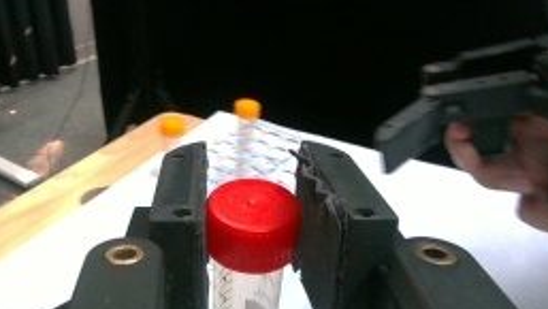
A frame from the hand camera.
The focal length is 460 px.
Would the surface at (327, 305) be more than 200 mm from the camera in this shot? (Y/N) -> N.
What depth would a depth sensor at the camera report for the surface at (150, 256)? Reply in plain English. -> I'd estimate 66 mm.
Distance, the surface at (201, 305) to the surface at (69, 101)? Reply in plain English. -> ~2386 mm
